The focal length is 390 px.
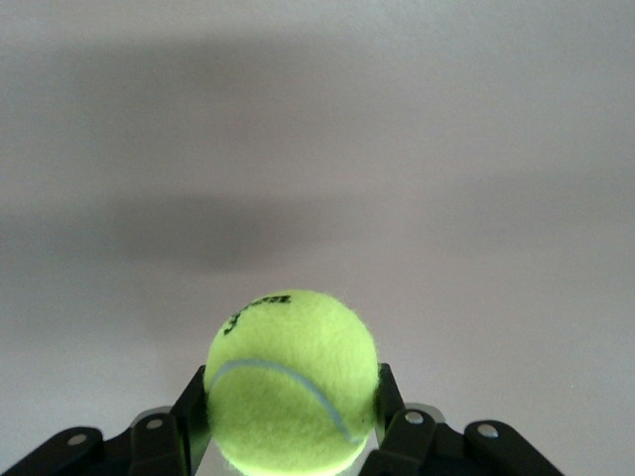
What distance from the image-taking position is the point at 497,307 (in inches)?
14.06

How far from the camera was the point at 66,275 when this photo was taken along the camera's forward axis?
323 millimetres

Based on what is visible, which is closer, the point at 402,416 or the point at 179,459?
the point at 179,459

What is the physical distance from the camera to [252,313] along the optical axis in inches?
5.58

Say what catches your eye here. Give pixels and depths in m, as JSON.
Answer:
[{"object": "fuzzy yellow-green tennis ball", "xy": [293, 379], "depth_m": 0.123}]

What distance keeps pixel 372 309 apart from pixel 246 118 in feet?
0.656

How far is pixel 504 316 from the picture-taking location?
36.3 centimetres

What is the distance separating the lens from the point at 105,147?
26.9cm

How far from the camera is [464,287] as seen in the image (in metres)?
0.344

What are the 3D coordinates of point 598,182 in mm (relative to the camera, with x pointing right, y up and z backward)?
(217, 44, -295)

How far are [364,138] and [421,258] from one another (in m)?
0.117

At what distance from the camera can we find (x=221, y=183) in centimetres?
28.7

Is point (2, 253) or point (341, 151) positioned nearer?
point (341, 151)

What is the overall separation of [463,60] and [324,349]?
215 millimetres

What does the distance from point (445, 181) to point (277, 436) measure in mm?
229

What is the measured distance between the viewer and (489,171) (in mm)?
288

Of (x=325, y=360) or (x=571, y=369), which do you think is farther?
(x=571, y=369)

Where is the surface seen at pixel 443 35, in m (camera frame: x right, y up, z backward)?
(0.078, 0.129, -0.241)
